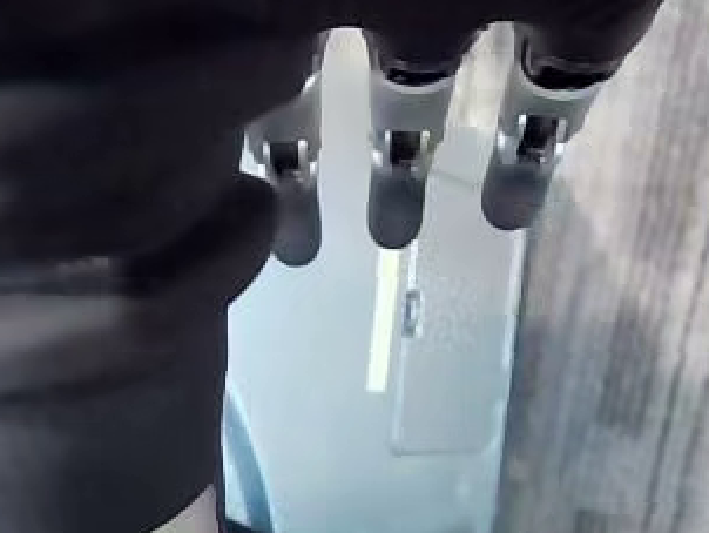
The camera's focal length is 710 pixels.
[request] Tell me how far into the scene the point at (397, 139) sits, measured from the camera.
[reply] Estimated at 16 centimeters.
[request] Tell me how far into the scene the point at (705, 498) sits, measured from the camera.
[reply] Estimated at 40 centimeters.
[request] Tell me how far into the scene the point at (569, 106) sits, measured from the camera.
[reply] Estimated at 13 centimeters.
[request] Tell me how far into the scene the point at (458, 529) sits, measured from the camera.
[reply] Estimated at 44 centimeters.
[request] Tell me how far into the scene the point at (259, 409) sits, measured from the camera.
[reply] Estimated at 32 centimeters.
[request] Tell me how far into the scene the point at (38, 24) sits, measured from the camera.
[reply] Estimated at 5 centimeters.
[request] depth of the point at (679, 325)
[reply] About 42 centimeters from the camera.
